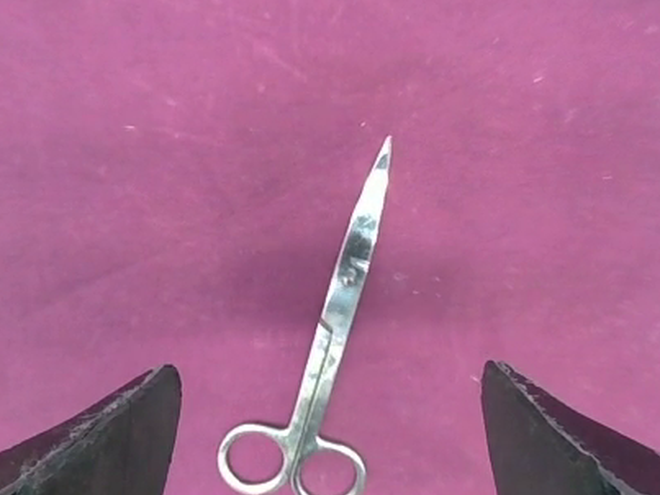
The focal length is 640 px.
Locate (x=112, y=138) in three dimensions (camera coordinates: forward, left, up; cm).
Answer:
(20.8, 6.9, 3.4)

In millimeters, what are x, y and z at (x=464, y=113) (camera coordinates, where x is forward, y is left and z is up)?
(204, -43, 43)

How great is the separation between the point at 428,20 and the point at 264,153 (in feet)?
0.216

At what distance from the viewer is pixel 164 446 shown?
13.7 cm

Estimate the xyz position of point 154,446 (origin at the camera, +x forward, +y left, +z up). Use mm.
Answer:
(130, 35, -40)

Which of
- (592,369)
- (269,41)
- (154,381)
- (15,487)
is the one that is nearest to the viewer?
(15,487)

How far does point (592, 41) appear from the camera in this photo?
198 millimetres

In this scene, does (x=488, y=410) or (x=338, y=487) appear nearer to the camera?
(x=488, y=410)

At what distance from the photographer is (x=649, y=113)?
20.2cm

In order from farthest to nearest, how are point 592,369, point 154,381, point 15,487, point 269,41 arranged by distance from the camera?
point 592,369 > point 269,41 > point 154,381 > point 15,487

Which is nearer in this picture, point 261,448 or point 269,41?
point 269,41

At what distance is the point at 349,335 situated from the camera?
0.724ft

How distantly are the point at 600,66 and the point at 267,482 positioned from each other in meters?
0.184

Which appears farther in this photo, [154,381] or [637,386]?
[637,386]

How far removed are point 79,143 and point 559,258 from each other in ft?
0.531

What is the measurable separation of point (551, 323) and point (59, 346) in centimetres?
17.1

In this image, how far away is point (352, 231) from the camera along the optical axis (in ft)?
0.698

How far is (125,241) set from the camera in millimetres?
215

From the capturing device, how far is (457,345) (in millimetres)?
221

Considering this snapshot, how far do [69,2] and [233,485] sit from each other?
0.171 m

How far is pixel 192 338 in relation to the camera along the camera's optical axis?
22.2cm

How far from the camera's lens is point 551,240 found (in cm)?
21.2

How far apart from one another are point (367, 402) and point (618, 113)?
0.424ft
